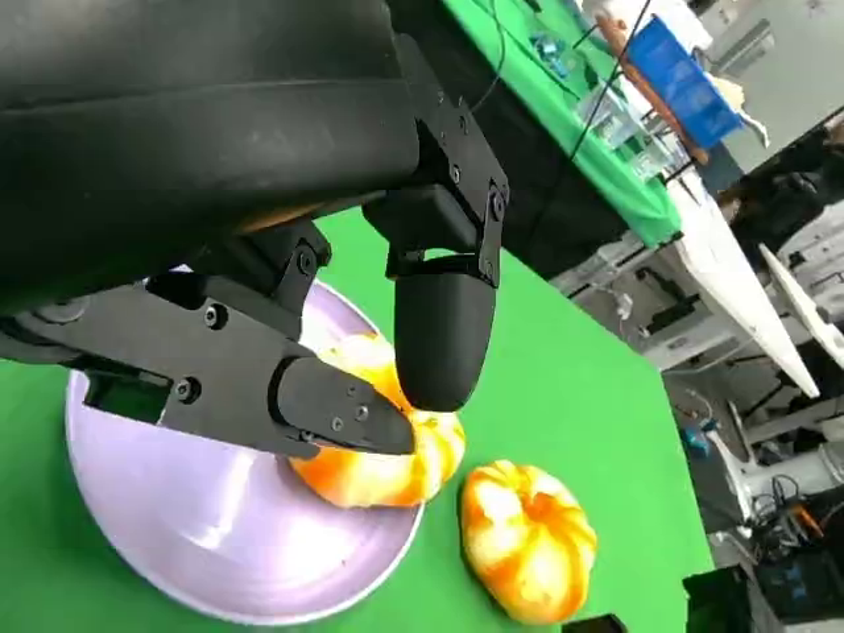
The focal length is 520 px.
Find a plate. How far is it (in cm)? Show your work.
Pixel: (239, 529)
Edge pixels: (73, 466), (377, 585)
Span in pixels = sqrt((377 - 73)^2 + (585 - 466)^2) = 326 px
Real span: about 14.7 cm
Depth = focal length * real span / span in pixels = 520 * 14.7 / 326 = 23.4 cm
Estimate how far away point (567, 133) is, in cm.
83.2
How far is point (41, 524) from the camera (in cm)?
20.4
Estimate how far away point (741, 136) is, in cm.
114.9
